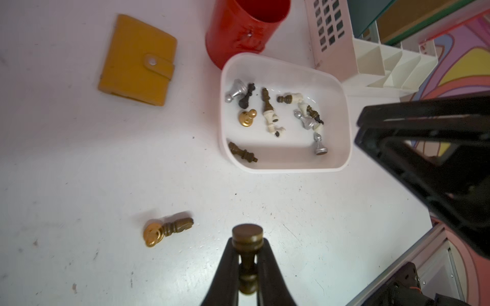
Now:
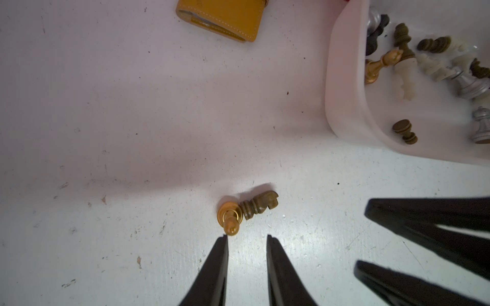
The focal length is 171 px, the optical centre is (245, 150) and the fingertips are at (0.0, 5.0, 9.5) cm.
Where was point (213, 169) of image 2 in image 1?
[138, 200]
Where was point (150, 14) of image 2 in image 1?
[77, 89]
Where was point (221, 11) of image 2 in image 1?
[135, 88]
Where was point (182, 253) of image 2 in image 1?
[115, 270]
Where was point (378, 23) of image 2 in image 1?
[246, 90]
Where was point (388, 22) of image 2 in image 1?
[255, 87]
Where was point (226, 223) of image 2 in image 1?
[148, 239]
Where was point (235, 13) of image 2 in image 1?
[146, 88]
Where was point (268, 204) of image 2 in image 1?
[185, 226]
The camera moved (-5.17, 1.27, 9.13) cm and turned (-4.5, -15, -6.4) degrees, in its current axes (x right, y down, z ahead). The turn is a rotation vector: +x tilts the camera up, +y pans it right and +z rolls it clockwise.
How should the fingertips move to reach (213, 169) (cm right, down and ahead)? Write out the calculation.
Same point in image 1: (138, 200)
Lens distortion: small
Without the rotation = (138, 200) rotated by (4.5, 15, 6.4) degrees = (190, 173)
Disparity in x = 190 - 213 = -23 px
Pixels from centre = 190 - 245 = -55 px
Depth = (focal length * move right - pixels from centre * move ahead) / disparity = (171 * (-5.17) - (-55) * 9.13) / (-23) = (-884.07 - (-502.15)) / (-23) = -381.92 / (-23) = 16.6 cm
Right of the camera = (x - centre x) * depth / focal length = (213 - 245) * 16.6 / 171 = -3.1 cm
Down from the camera = (y - centre y) * depth / focal length = (169 - 150) * 16.6 / 171 = 1.8 cm
Offset = (right, down, depth) - fingertips = (-3.1, 1.8, 16.6) - (0.0, 5.0, 9.5) = (-3.1, -3.2, 7.1) cm
Would closing now pinch that exact spot? no
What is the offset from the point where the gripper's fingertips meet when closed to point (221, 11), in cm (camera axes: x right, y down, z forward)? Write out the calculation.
Same point in image 1: (135, 88)
Lens distortion: small
Without the rotation = (135, 88) rotated by (4.5, 15, 6.4) degrees = (195, 72)
Disparity in y = 72 - 11 = 61 px
Pixels from centre = 72 - 150 = -78 px
Depth = (focal length * move down - pixels from centre * move ahead) / disparity = (171 * 1.27 - (-78) * 9.13) / 61 = (217.17 - (-712.14)) / 61 = 929.31 / 61 = 15.2 cm
Right of the camera ≈ -2.1 cm
Down from the camera ≈ -11.6 cm
Offset = (right, down, depth) - fingertips = (-2.1, -11.6, 15.2) - (0.0, 5.0, 9.5) = (-2.1, -16.6, 5.7) cm
Would closing now pinch that exact spot? no
